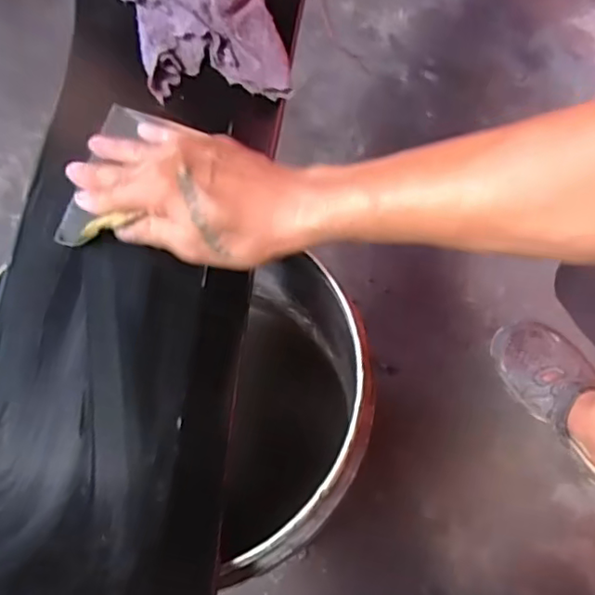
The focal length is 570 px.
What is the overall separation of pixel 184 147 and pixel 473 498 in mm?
561

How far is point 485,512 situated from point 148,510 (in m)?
0.497

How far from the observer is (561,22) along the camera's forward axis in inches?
39.17

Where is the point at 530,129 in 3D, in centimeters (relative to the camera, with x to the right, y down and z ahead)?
(13.4, -9.3, 32.8)

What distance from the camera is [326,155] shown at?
995 mm

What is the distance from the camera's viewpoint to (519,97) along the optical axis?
0.959m

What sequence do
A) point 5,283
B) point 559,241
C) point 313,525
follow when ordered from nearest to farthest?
point 559,241 → point 313,525 → point 5,283

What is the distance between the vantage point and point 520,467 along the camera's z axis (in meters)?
0.707

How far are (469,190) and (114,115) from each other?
0.275 meters

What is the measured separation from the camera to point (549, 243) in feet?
1.106

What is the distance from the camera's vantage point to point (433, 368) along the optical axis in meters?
0.765

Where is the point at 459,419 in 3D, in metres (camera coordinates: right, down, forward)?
(0.225, 0.167, 0.740)

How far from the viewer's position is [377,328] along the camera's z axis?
2.568 ft

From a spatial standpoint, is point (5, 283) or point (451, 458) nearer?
point (5, 283)

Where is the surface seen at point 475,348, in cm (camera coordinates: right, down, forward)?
(25.5, 7.3, 77.7)

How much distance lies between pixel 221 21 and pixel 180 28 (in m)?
0.031

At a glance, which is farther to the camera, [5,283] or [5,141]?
[5,141]

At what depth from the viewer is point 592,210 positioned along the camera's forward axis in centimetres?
31.6

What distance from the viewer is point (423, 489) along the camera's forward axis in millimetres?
711

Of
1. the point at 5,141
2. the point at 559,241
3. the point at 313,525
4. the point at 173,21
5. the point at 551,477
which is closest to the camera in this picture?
the point at 559,241

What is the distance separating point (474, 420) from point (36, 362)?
0.544 metres

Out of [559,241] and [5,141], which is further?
[5,141]

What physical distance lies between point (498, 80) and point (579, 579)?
78.3 centimetres
